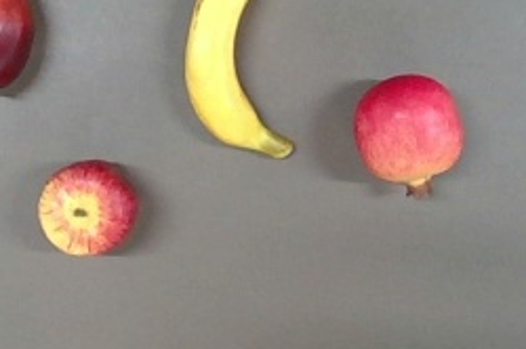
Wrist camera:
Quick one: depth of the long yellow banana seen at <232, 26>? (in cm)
59.2 cm
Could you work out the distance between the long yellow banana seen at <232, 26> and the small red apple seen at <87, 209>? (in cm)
16.9 cm
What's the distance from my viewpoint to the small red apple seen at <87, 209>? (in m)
0.579 m
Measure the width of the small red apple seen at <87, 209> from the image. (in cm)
7.2 cm
